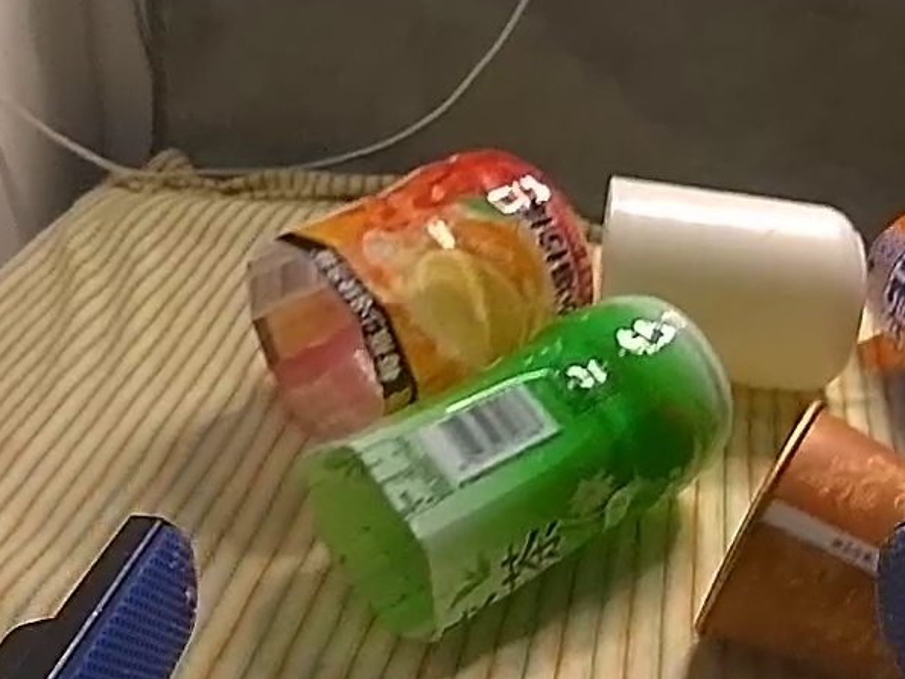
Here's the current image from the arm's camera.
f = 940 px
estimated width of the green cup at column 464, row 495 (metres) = 0.05
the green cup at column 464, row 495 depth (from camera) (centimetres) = 22
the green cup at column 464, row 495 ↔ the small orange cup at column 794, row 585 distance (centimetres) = 8
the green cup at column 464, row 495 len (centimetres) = 12
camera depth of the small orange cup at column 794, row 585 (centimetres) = 21
